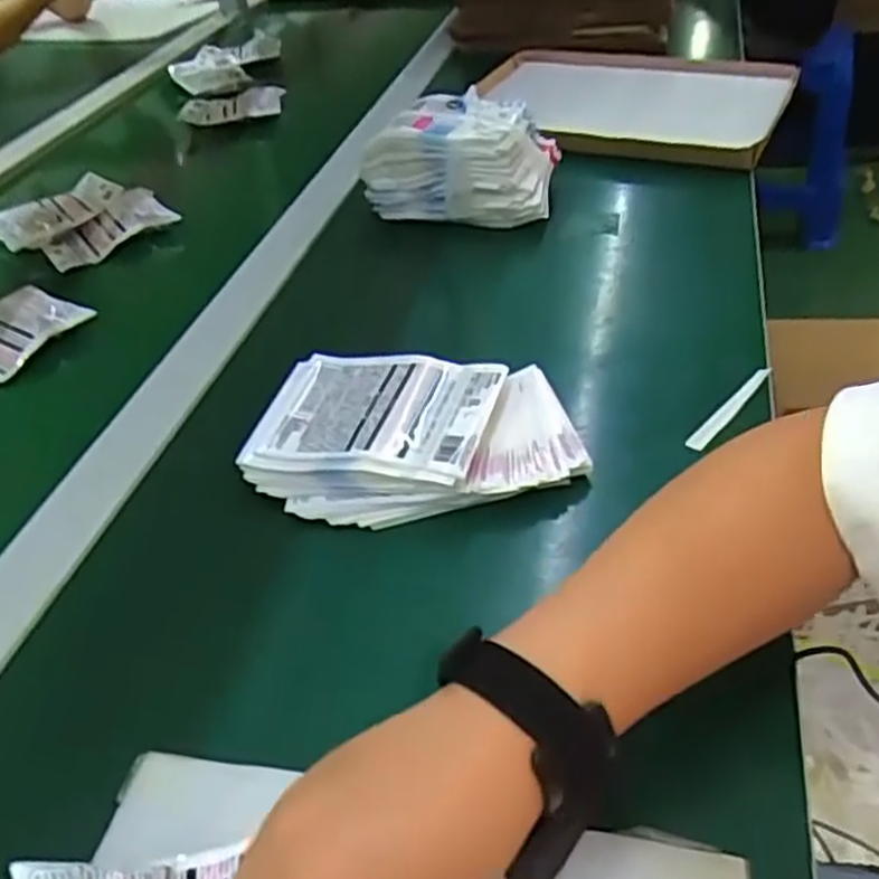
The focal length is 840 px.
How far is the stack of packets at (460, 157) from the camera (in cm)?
79.2
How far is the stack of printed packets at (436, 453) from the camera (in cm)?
53.6
